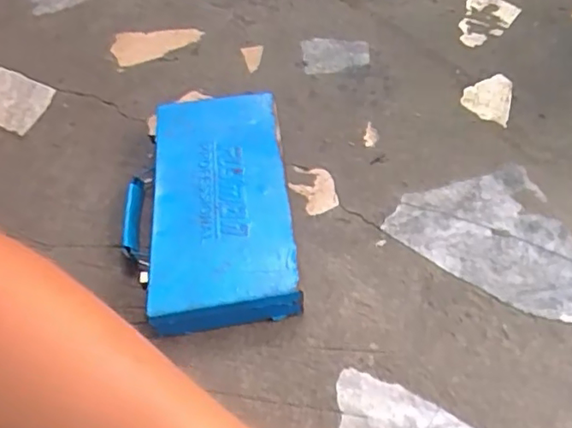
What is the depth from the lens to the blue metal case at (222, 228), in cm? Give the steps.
Edges: (209, 97), (207, 330)
Physical size parallel to the image plane ≈ 26.9 cm
Size in pixels = √((209 - 207)² + (330 - 97)²) = 233 px
Focal length ≈ 580 px
Distance from the camera = focal length × physical size / size in pixels = 580 × 26.9 / 233 = 67.0 cm
